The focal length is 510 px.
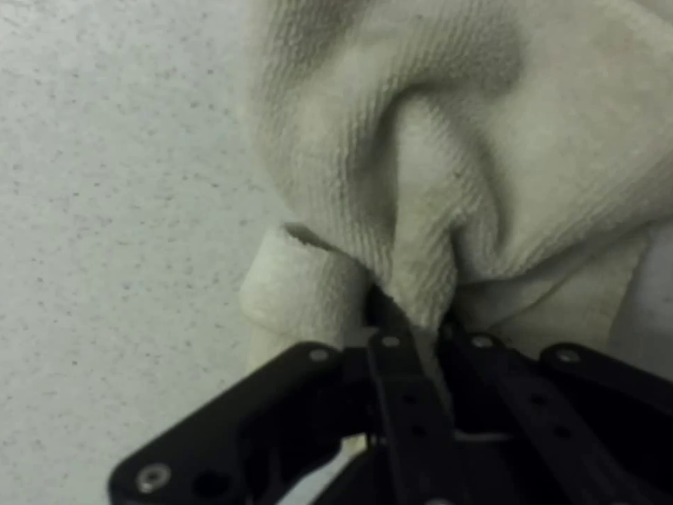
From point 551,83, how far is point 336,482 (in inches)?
4.58

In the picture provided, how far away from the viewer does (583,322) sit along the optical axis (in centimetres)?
16.6

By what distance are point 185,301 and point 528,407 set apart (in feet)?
0.429

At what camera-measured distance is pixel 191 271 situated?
18.5cm

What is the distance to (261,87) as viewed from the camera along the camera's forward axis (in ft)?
0.484

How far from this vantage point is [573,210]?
144 millimetres

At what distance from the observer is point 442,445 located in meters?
0.086

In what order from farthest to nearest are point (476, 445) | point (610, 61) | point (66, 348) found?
point (66, 348), point (610, 61), point (476, 445)

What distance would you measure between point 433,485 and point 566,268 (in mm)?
104

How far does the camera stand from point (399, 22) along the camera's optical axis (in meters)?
0.141

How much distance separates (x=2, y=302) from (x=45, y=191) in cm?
5.6

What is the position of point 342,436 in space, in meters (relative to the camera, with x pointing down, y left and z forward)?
(0.045, -0.001, 0.125)

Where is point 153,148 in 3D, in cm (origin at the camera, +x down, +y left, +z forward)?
(-3.6, 6.3, 17.3)

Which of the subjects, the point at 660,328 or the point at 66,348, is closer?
the point at 660,328

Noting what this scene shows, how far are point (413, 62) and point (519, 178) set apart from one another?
0.044 meters

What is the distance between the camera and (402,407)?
96mm

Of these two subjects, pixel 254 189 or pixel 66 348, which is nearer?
pixel 254 189

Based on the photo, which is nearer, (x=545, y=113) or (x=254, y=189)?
(x=545, y=113)

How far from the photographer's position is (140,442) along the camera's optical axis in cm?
21.6

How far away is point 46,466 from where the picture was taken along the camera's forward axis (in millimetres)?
231

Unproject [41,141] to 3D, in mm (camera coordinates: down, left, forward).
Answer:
(-40, 106, 180)

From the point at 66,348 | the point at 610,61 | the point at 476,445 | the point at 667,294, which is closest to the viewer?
the point at 476,445

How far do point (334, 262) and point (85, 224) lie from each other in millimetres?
99
